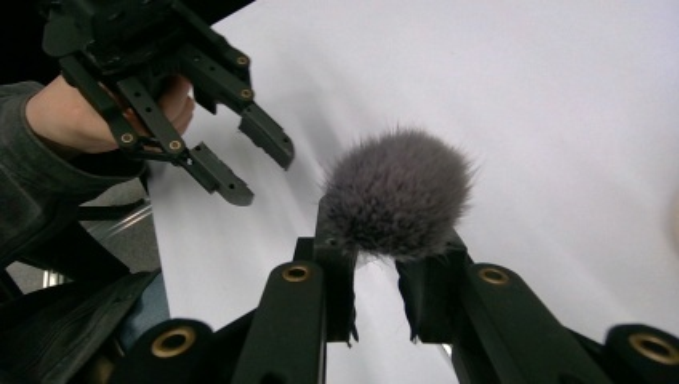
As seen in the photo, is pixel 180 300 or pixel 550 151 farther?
pixel 180 300

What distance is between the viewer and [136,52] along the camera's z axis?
197 mm

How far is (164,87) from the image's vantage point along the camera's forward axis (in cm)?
22.5

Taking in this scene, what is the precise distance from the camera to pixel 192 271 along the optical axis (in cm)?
27.1

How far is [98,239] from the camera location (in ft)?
3.990

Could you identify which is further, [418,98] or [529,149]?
[418,98]

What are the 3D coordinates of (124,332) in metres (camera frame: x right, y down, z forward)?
(-0.224, 0.145, 0.361)

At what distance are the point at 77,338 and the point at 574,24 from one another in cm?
54.0

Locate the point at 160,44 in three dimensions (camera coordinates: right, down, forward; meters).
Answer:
(-0.105, -0.089, 0.204)

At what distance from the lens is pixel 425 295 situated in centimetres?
7.6

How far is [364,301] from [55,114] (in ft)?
0.797

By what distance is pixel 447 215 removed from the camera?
7.5 cm

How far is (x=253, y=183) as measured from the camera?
0.300 metres

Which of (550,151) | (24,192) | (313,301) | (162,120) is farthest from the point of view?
(24,192)

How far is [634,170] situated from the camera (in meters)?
0.207

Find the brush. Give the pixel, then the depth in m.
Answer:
(396,192), 0.075 m

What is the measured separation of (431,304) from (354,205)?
0.091 feet

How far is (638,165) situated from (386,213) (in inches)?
8.56
